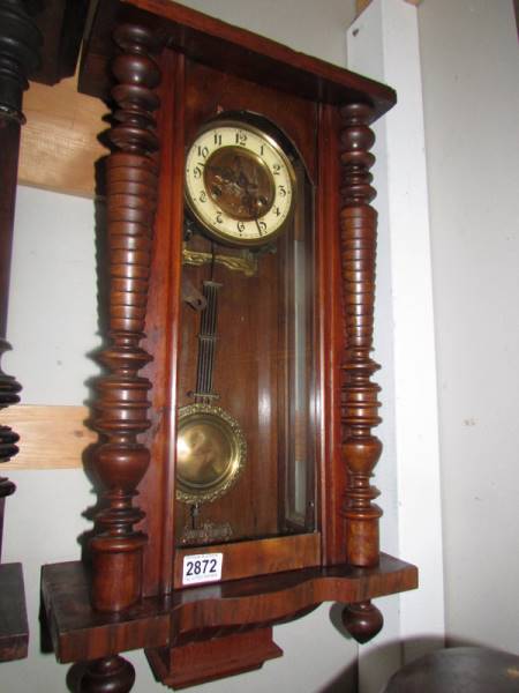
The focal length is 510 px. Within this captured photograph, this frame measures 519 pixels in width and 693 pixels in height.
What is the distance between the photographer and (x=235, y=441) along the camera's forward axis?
0.80 metres

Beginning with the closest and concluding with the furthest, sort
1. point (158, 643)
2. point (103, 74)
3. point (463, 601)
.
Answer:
point (158, 643)
point (103, 74)
point (463, 601)

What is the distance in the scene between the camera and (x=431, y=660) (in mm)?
630

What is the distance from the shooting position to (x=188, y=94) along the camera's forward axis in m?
0.71

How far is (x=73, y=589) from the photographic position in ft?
2.10

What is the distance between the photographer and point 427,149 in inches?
41.5

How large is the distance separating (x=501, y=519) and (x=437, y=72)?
87 cm

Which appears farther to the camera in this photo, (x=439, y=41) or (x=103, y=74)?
(x=439, y=41)

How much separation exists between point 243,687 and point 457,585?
426mm

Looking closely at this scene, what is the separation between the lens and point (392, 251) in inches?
38.8

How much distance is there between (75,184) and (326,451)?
0.57 metres

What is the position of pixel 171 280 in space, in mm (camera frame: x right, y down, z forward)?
(-114, -86, 658)

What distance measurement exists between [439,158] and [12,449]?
92 cm

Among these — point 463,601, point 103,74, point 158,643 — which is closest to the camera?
point 158,643

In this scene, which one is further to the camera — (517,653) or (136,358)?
(517,653)

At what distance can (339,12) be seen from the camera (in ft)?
3.78

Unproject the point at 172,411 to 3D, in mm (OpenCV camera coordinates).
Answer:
(-110, 82, 641)

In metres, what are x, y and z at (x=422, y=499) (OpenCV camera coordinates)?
(0.30, 0.29, 0.95)

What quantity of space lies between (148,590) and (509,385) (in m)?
0.63

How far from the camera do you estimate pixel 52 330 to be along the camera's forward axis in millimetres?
794

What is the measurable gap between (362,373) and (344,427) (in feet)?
0.28

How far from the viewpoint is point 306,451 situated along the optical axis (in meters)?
0.78
